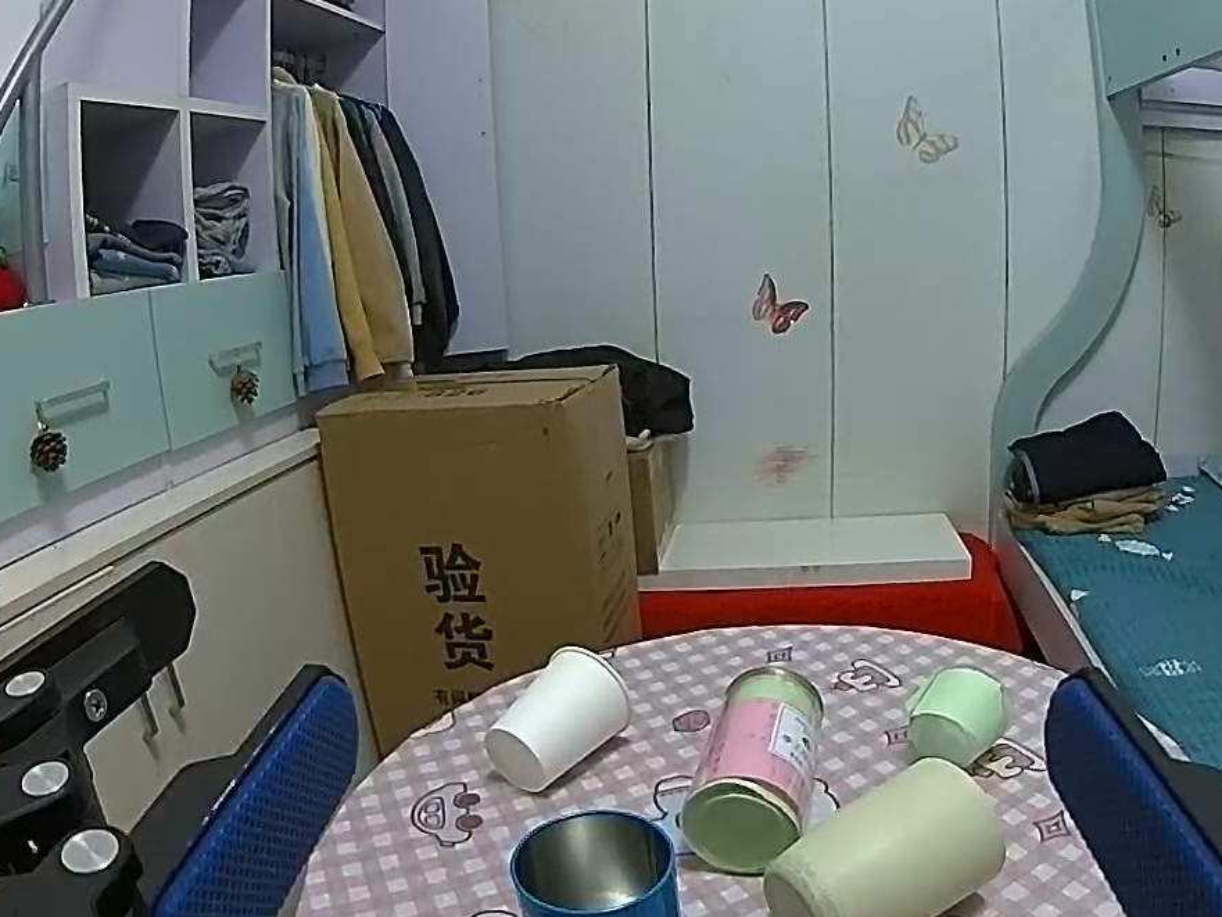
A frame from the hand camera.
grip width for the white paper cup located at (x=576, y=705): 5.9 cm
